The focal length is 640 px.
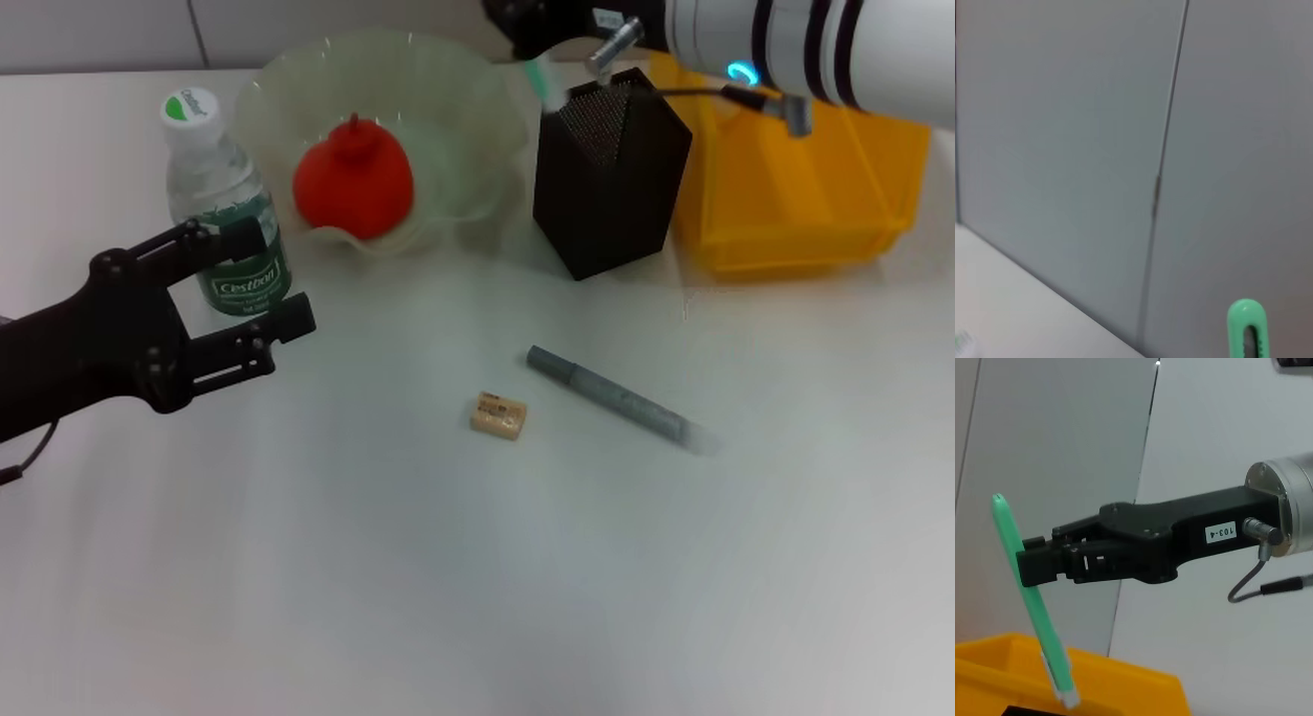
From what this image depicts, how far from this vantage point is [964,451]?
586mm

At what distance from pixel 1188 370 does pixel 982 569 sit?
0.472m

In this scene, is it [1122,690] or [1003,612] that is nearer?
[1122,690]

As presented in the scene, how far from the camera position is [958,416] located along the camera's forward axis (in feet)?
1.870

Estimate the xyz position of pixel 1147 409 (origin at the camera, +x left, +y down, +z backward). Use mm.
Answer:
(-20, -192, -955)

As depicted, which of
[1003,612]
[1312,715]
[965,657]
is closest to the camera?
[965,657]

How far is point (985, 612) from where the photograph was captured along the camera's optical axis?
2.173 feet

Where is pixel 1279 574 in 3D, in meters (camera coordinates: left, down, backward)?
(-0.197, 0.050, -0.886)

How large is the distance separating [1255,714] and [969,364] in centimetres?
60.0

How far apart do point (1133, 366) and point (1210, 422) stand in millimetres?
139

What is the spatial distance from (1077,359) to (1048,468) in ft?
0.449

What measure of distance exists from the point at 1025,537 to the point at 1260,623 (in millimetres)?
368

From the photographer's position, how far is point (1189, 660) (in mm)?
925

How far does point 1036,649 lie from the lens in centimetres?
63.8

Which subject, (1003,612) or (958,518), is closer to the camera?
(958,518)

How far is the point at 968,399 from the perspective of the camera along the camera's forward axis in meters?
0.580

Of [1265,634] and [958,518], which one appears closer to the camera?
[958,518]

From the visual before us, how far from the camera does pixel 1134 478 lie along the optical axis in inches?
37.55

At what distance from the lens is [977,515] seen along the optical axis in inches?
24.45

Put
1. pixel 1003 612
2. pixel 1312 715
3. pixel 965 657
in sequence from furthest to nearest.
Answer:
1. pixel 1312 715
2. pixel 1003 612
3. pixel 965 657

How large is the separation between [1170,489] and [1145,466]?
0.177 ft

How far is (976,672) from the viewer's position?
51.0 centimetres

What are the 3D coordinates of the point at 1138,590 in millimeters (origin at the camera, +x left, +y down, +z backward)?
(-7, 79, -955)
